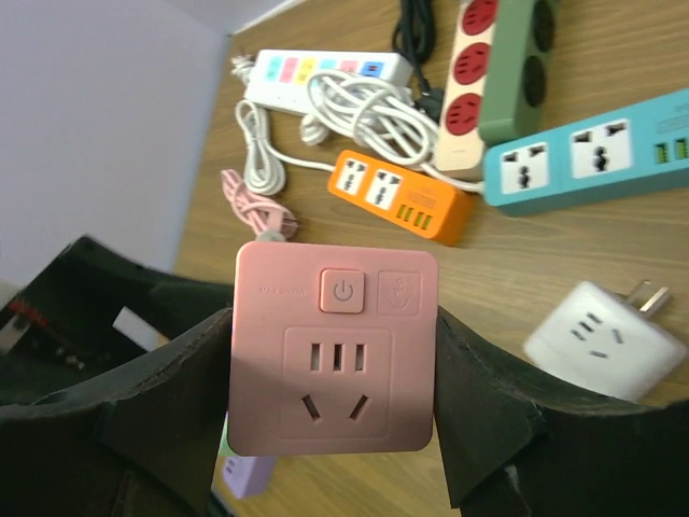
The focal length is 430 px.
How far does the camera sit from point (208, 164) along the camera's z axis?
76.6 centimetres

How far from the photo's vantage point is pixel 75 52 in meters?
0.693

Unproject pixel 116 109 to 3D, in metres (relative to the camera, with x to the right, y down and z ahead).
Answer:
(-0.407, -0.269, 0.746)

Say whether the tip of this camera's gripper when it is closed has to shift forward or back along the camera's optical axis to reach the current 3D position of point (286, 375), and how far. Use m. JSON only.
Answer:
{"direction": "back", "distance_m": 0.033}

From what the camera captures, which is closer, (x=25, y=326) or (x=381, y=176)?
(x=25, y=326)

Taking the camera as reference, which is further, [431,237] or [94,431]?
[431,237]

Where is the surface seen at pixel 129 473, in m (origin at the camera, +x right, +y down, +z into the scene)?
(-0.039, 0.038, 0.076)

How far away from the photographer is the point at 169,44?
30.87 inches

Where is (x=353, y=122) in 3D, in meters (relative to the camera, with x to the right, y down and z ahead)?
(0.007, -0.134, 0.408)

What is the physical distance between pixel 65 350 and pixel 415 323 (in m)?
0.220

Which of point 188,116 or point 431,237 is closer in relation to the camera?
point 431,237

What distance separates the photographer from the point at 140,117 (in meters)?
0.772

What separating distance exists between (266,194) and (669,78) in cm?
42.4

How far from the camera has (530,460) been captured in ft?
0.214

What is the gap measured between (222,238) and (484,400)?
638 mm

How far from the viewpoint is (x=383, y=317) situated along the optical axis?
122 mm

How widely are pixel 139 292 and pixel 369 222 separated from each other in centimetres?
24.9

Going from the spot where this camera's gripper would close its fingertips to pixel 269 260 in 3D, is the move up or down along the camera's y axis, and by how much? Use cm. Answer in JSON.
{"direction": "up", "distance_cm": 2.0}

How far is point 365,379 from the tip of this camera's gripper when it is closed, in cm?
3.4

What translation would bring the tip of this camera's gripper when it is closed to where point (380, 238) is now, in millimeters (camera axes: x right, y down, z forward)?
(40, -43, 287)

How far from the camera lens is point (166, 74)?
31.05 inches

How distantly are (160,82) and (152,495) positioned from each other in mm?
854

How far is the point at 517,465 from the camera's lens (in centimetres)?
7.1

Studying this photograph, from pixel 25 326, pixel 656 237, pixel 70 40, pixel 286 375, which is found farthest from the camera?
pixel 70 40

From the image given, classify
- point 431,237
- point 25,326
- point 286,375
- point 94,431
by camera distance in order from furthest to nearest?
point 431,237
point 25,326
point 286,375
point 94,431

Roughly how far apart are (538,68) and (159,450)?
0.352 m

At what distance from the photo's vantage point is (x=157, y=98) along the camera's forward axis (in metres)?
0.786
